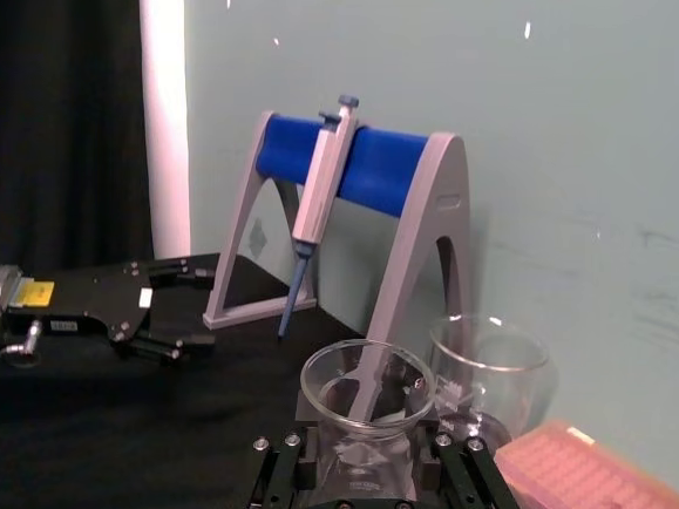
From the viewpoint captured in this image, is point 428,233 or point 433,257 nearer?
point 428,233

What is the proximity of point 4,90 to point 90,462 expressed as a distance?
2.527 ft

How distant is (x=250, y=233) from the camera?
0.866m

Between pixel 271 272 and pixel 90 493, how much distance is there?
1.641 ft

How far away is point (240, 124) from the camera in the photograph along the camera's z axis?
2.753ft

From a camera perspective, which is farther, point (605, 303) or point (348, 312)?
point (348, 312)

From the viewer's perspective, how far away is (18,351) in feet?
1.058

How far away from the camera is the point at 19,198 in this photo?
2.886ft

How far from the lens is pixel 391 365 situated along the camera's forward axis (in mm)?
165

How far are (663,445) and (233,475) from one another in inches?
12.79

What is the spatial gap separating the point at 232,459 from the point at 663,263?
0.361m

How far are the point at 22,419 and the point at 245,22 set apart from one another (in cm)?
66.4

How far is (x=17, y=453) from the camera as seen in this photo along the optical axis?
367 millimetres

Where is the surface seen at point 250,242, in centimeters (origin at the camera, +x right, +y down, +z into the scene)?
(-16.7, -2.3, 87.0)

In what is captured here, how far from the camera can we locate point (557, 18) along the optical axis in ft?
1.176

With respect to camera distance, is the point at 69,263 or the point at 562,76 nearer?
the point at 562,76

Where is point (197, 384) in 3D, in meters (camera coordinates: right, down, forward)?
(-0.147, 0.134, 0.476)

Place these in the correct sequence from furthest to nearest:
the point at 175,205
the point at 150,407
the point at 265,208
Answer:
the point at 175,205
the point at 265,208
the point at 150,407

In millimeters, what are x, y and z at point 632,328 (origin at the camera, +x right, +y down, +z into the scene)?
(219, 56, 341)

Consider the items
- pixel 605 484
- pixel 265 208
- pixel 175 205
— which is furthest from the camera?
pixel 175 205

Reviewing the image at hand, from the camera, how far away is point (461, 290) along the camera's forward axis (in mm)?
412

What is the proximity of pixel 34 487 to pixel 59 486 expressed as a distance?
0.017 m

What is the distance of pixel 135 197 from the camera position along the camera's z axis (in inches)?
39.90
